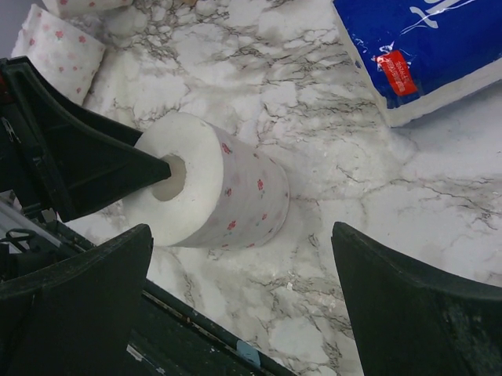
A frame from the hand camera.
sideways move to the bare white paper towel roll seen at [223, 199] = left by 14 millimeters
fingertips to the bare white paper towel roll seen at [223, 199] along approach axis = 53 millimeters
